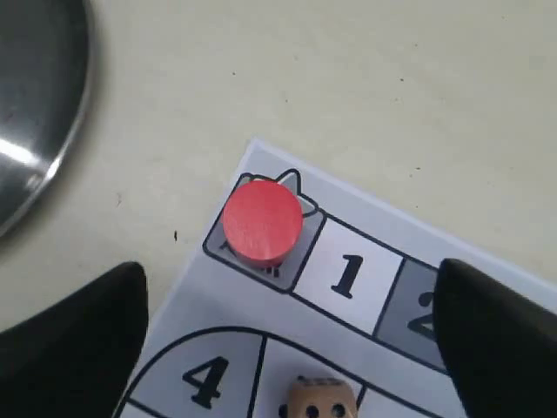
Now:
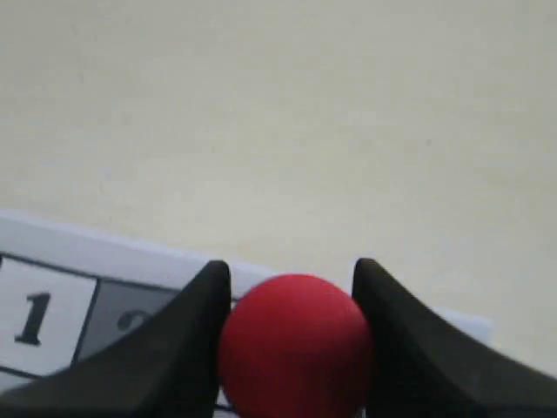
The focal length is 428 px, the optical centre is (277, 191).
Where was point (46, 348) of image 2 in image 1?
[356, 304]
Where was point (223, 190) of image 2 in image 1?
[522, 203]
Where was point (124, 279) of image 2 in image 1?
[426, 262]
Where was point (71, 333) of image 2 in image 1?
[377, 296]
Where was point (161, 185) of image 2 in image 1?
[466, 185]
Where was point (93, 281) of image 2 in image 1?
[399, 257]
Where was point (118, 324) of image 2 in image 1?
[419, 300]
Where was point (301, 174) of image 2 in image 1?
out of view
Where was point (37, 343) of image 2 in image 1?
[349, 296]
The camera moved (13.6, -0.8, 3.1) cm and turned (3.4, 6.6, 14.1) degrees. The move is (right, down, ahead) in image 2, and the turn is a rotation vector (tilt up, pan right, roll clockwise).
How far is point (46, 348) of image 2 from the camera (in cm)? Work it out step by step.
Match in image 1: (356, 304)
Lens distortion: small
Without the rotation = (356, 304) rotated by (-3.4, -6.6, -14.1) degrees = (335, 312)
Disparity in x = 335 − 46 = 289 px
Pixels from centre = 335 − 277 = 58 px
Depth = (focal length × move right − pixels from centre × move ahead) ÷ disparity = (428 × 13.6 − 58 × 3.1) ÷ 289 = (5820.8 − 179.8) ÷ 289 = 5641 ÷ 289 = 19.5 cm
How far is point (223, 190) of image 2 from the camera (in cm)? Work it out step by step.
Match in image 1: (522, 203)
Lens distortion: small
Without the rotation = (522, 203) rotated by (-3.4, -6.6, -14.1) degrees = (460, 176)
Disparity in x = 460 − 223 = 237 px
Pixels from centre = 460 − 277 = 183 px
Depth = (focal length × move right − pixels from centre × move ahead) ÷ disparity = (428 × 13.6 − 183 × 3.1) ÷ 237 = (5820.8 − 567.3) ÷ 237 = 5253.5 ÷ 237 = 22.2 cm
